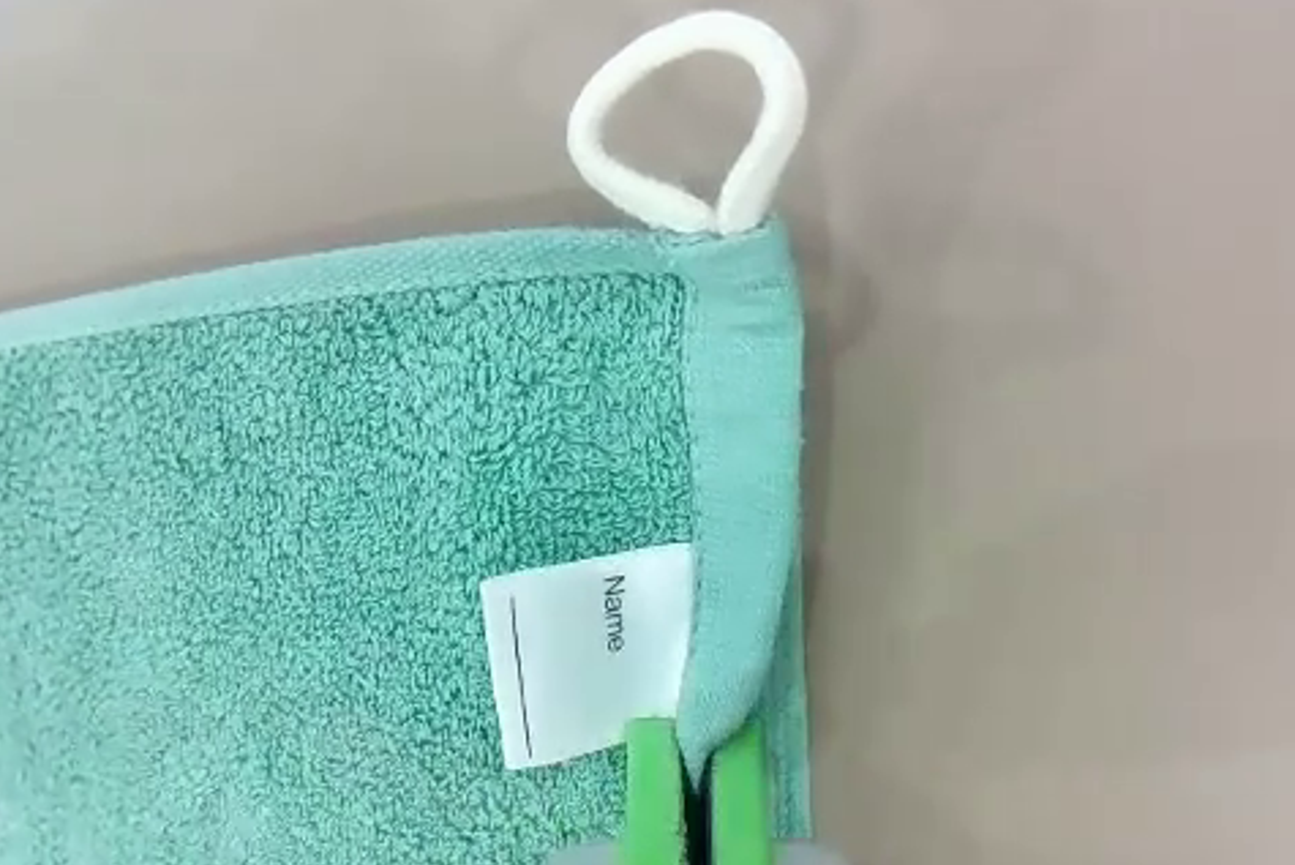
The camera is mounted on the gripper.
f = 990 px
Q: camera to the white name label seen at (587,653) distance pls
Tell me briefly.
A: Along the camera's viewing axis, the white name label seen at (587,653) is 14.0 cm out.
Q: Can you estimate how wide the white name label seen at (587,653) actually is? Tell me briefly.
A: To grasp the white name label seen at (587,653), the gripper must open about 2.9 cm.
